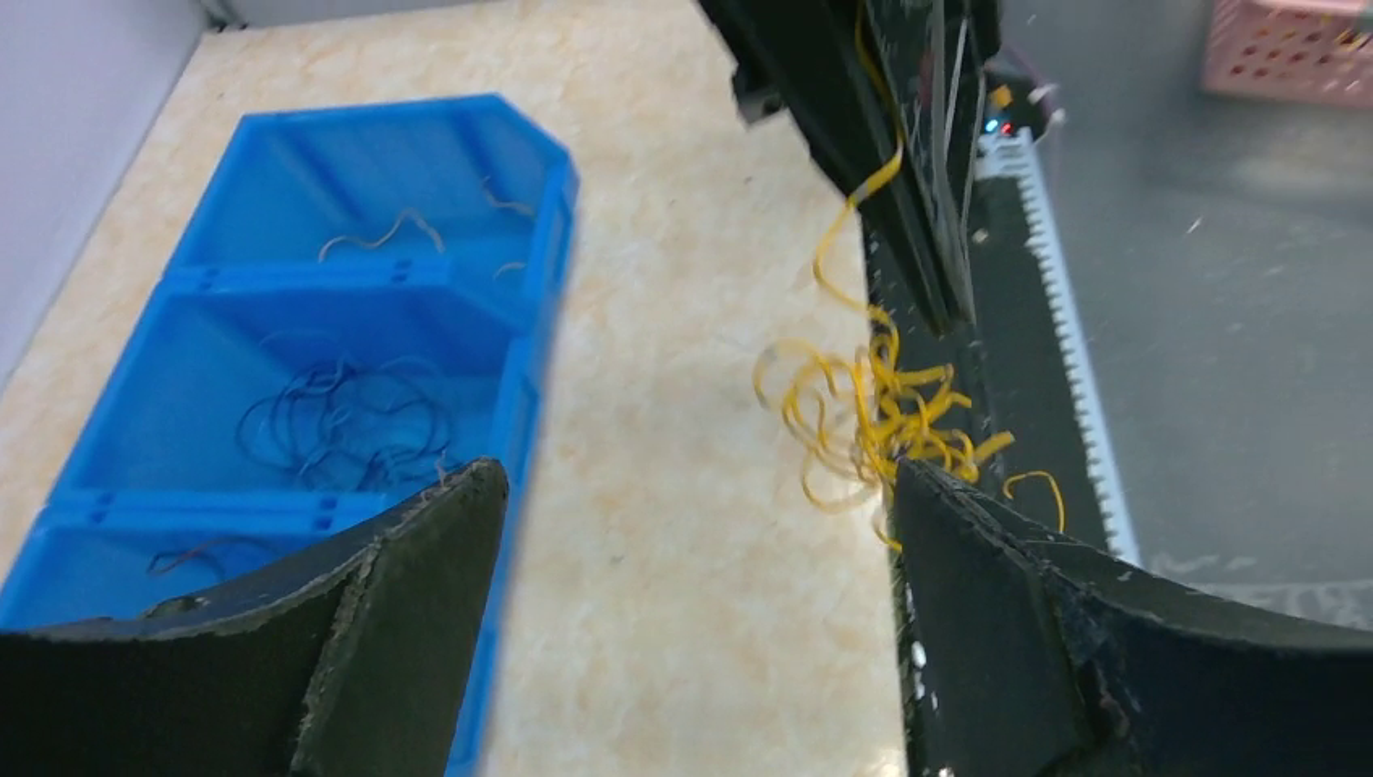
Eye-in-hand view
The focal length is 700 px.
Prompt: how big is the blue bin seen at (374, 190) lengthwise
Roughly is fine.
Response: About 0.25 m

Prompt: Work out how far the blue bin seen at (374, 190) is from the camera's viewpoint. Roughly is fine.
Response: About 0.56 m

